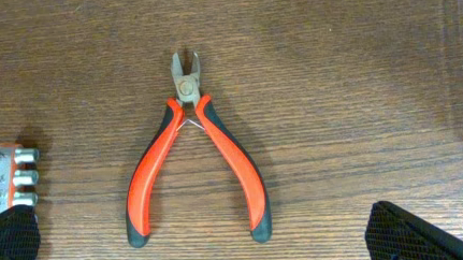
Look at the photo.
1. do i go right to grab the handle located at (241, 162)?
yes
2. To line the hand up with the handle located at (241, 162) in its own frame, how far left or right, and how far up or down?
right by 1.9 cm, down by 3.7 cm
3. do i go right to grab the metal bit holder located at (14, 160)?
no
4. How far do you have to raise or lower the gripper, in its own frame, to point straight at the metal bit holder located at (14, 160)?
down by 4.6 cm
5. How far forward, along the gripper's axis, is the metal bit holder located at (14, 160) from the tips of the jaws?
9.0 cm
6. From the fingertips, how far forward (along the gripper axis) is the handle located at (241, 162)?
7.7 cm
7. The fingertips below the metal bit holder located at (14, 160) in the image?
yes
